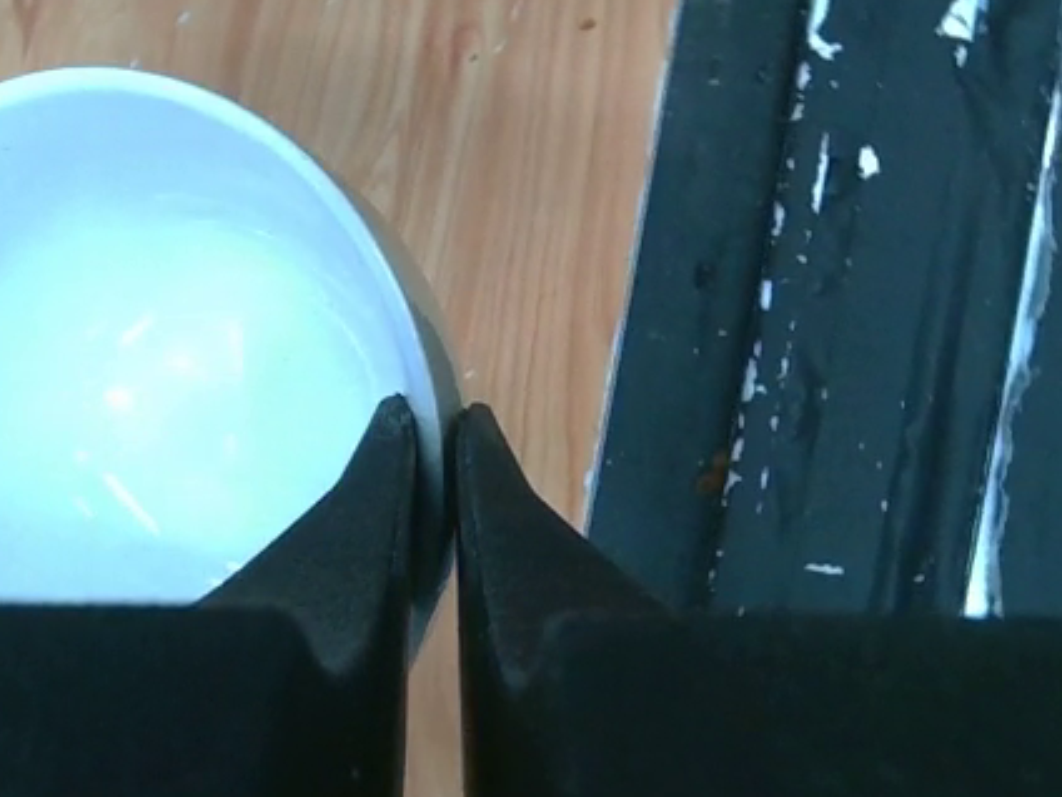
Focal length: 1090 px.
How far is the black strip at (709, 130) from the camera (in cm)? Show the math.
True size: about 3.1 cm
Edges: (661, 122), (777, 142)
Size in pixels = sqrt((777 - 661)^2 + (142 - 122)^2) = 118 px
Depth = focal length * true size / size in pixels = 1090 * 3.1 / 118 = 28.6 cm
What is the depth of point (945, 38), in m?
0.275
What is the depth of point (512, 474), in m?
0.111
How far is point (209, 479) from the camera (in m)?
0.188
